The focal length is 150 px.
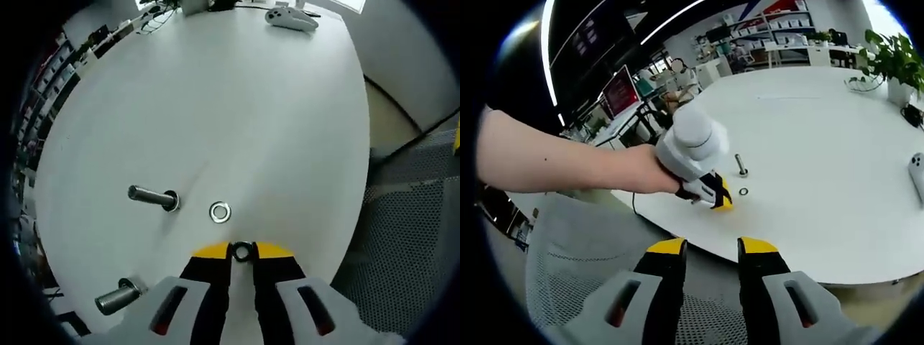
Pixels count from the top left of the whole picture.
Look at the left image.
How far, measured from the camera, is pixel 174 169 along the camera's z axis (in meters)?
0.146

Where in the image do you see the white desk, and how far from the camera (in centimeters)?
(237, 108), 16.2 centimeters

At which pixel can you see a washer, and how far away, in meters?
[242,251], 0.122 meters

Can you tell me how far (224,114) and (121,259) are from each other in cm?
21.5

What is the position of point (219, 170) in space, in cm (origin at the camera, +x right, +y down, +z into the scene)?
(-1.8, -0.5, 14.3)

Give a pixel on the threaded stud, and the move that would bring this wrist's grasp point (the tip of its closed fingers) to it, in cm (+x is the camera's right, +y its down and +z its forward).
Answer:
(153, 196), offset (-6.1, -3.5, -2.6)

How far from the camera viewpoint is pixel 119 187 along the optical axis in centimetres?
14.5

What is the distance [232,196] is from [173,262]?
8.9cm

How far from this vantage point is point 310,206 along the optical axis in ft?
0.425

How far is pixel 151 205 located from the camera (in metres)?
0.137

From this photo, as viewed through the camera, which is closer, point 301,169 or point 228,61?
point 301,169

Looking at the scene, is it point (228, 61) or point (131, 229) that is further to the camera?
point (228, 61)

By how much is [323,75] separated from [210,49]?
0.203m

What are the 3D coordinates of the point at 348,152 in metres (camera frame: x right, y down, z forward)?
(0.125, -0.027, 0.141)

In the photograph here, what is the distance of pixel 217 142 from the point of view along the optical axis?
15.1 centimetres

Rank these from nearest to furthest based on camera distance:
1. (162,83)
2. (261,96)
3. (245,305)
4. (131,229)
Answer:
(245,305) → (131,229) → (261,96) → (162,83)

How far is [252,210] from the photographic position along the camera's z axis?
0.433ft

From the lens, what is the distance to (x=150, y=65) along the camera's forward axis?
212mm

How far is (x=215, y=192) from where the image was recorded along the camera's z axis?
13.8cm

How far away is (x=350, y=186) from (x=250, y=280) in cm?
13.9
